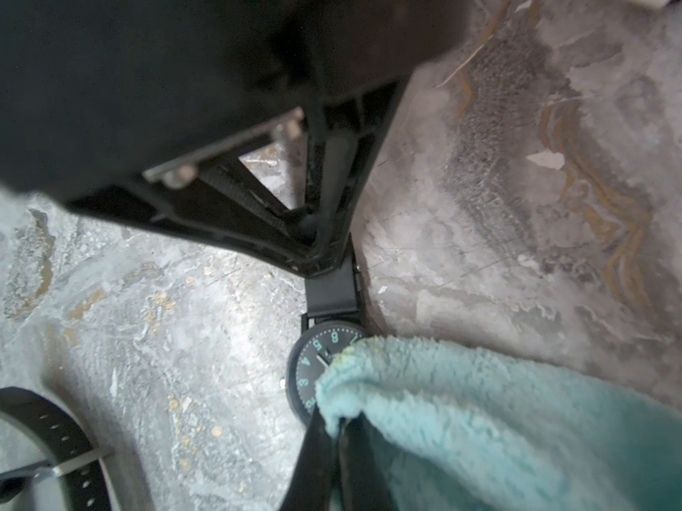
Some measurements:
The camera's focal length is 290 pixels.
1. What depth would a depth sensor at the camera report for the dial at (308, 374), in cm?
10.9
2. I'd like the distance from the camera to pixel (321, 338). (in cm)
10.7
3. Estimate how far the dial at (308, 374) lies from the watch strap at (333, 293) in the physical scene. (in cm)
3.0
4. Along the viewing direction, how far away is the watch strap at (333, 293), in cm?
11.0
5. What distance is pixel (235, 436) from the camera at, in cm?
12.0
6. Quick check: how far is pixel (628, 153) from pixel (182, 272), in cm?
18.7
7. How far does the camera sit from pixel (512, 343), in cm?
10.8
